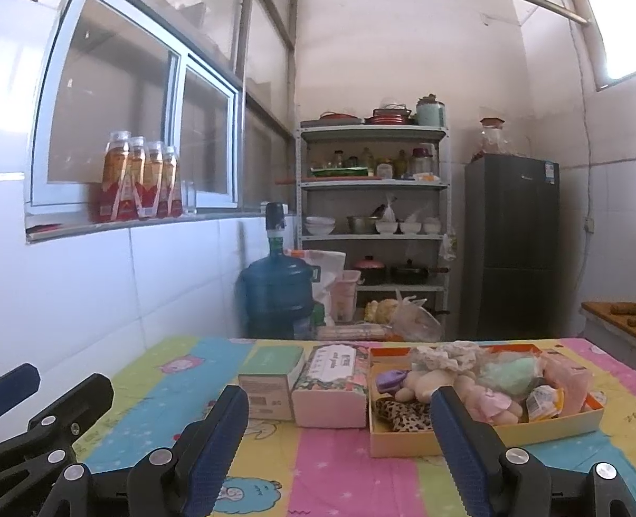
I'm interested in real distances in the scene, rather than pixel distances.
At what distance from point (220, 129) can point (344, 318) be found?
1084 mm

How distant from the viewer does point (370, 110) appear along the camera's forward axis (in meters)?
2.319

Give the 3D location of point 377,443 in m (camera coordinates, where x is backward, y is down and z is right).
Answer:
(-0.283, 0.183, 0.057)

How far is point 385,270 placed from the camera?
222.7 centimetres

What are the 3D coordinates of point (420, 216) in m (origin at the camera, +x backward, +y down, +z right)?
(-2.255, -0.312, 0.730)

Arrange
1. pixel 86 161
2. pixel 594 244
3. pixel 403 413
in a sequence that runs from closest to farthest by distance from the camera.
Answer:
pixel 403 413
pixel 86 161
pixel 594 244

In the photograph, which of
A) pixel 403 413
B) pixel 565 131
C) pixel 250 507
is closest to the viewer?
pixel 250 507

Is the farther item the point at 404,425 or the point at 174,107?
the point at 174,107

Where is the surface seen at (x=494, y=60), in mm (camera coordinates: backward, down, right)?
(-2088, -1740, 1410)

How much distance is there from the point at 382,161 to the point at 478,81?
1111mm

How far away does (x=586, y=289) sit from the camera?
156.0 cm

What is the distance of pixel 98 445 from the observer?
11.45 inches

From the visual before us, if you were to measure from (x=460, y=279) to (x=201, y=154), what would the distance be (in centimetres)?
192.1

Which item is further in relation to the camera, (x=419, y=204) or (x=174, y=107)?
(x=419, y=204)

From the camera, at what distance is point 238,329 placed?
3.774ft

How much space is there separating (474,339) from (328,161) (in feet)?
5.376

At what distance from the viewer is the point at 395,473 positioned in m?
0.260

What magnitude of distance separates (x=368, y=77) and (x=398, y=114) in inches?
21.29

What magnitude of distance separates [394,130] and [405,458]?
2092 mm

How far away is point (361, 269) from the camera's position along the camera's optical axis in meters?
2.172

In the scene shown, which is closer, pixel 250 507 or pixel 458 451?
pixel 458 451

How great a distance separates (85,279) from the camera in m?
0.460

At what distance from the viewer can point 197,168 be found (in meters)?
1.082
